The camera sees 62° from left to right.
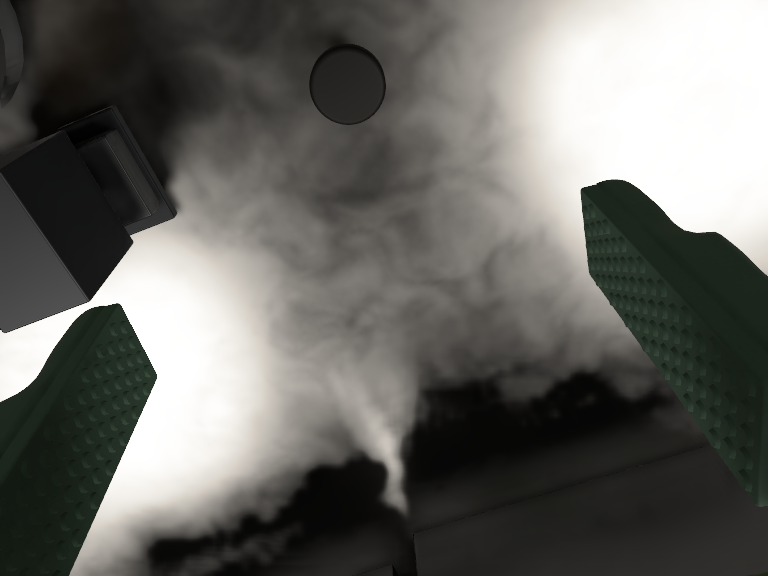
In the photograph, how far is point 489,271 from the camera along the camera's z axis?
59.0 cm

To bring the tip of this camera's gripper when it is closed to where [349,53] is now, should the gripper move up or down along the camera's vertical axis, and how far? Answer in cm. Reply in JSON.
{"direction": "up", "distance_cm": 16.6}

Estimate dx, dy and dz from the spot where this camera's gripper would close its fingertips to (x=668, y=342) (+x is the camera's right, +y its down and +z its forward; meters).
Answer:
(0.053, 0.009, -0.041)

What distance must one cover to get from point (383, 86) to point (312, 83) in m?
0.051

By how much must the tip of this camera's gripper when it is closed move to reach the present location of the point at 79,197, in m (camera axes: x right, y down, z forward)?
(-0.216, -0.066, 0.320)

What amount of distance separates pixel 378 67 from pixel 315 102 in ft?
0.172

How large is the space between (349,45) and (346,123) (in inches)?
2.15

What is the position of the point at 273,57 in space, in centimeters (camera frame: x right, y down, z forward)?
(-8.6, -17.8, 49.4)

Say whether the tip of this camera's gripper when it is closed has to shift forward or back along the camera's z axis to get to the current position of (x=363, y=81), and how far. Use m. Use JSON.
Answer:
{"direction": "forward", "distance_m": 0.316}

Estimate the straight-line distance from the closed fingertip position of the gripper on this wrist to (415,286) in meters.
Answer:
0.449

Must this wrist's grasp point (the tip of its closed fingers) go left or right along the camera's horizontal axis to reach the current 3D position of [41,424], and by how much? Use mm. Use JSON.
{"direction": "left", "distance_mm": 52}

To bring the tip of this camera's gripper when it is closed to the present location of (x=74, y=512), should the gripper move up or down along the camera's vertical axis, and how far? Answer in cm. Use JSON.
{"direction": "down", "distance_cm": 3.9}

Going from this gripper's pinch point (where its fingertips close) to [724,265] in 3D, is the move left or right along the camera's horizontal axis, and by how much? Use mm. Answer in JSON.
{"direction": "right", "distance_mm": 58}

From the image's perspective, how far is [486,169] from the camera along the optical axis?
0.543 m

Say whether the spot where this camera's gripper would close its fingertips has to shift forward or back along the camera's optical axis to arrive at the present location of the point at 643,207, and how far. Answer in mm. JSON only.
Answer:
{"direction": "back", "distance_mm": 25}

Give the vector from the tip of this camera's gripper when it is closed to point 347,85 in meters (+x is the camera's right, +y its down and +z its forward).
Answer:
(-0.020, -0.147, 0.317)

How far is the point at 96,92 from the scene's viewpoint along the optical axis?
501mm

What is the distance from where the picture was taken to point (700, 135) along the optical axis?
537 mm

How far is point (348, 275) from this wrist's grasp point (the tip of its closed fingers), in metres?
0.440

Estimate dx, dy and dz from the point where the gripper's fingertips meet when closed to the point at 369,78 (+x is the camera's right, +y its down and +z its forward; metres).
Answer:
(-0.004, -0.151, 0.315)
